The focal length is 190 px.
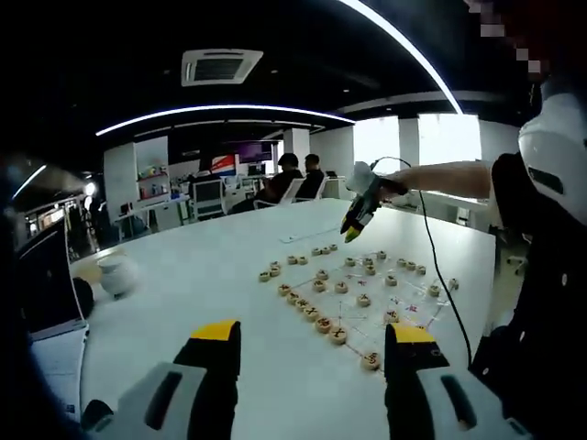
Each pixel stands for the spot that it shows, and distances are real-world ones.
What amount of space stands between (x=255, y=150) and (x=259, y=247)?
116.68 inches

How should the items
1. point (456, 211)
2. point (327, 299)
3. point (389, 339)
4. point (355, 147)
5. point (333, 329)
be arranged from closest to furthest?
point (389, 339) < point (333, 329) < point (327, 299) < point (456, 211) < point (355, 147)

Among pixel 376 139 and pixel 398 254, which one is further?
pixel 376 139

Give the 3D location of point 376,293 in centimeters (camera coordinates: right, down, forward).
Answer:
(13.2, 11.0, 34.5)

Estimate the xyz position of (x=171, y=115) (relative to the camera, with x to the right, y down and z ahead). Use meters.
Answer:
(-3.125, -2.781, 2.890)

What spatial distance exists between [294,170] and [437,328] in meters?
2.064

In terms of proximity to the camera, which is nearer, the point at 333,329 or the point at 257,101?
the point at 333,329

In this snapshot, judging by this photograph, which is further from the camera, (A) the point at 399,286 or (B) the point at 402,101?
(B) the point at 402,101

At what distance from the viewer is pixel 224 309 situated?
1.033 ft

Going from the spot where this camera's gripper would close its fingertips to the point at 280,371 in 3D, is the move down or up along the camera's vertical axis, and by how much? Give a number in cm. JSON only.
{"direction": "down", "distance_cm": 12.0}

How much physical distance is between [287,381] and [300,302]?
0.490ft

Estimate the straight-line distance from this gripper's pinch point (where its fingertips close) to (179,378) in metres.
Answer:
0.092

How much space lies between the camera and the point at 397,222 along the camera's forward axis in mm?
788

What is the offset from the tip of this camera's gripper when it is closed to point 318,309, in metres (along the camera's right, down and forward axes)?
(0.021, 0.075, 0.193)

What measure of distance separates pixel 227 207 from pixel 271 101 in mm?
2840

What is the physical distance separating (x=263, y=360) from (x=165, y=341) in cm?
17.6

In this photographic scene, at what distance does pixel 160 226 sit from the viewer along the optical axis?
2.462 metres

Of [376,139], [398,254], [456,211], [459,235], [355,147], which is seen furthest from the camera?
[355,147]

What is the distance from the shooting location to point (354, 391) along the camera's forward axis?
165 millimetres

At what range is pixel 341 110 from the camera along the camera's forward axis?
14.253ft

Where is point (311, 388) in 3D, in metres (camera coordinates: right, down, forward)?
(0.004, 0.177, 0.175)

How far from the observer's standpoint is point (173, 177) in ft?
15.579

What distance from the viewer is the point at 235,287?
0.383m

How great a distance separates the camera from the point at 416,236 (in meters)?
0.622

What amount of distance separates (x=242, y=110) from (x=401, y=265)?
5095mm

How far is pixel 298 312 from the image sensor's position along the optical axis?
31.2 cm

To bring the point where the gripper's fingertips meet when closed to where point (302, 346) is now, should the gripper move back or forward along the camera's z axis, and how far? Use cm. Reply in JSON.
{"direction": "forward", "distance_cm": 11.7}
